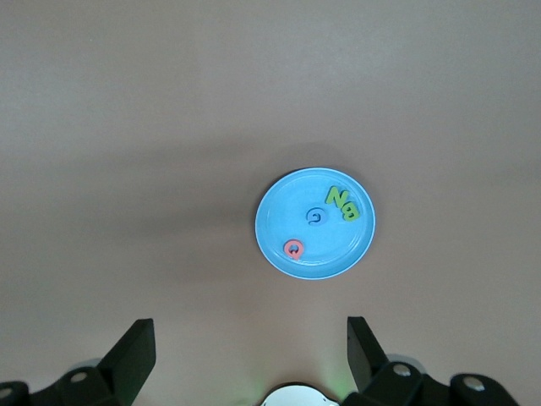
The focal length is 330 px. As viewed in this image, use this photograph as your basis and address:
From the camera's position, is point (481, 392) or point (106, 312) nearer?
point (481, 392)

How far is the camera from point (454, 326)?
627 millimetres

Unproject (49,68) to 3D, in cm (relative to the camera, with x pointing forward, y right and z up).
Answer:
(48.6, -33.5, 20.3)

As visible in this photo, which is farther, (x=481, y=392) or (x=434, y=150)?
(x=434, y=150)

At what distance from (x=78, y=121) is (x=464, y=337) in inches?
31.35

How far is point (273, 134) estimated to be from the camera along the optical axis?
1.695 ft

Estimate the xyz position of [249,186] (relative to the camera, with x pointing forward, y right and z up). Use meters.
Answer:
(0.542, -0.038, 0.030)

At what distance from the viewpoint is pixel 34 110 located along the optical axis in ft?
1.657

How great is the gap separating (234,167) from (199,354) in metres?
0.387

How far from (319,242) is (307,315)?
0.503 ft

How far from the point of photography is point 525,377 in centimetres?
66.4

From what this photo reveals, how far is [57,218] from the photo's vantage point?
560 mm

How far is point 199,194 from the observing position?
0.547 meters

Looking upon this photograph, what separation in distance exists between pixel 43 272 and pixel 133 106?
0.355 meters

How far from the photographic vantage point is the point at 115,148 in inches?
20.59

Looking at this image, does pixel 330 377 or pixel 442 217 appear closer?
pixel 442 217

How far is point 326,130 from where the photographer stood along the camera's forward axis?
51.4 centimetres

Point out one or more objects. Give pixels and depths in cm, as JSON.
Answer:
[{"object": "blue plate", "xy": [282, 216], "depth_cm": 55.2}]
